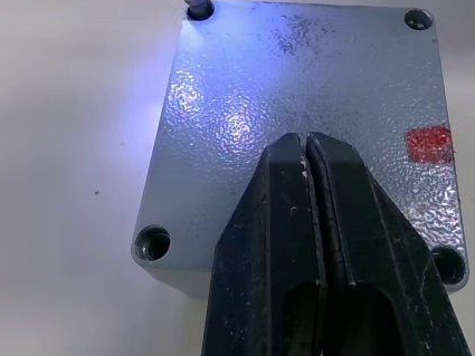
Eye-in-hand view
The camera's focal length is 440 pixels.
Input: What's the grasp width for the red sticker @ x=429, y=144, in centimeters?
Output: 1.1
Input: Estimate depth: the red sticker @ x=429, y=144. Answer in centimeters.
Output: 10.4
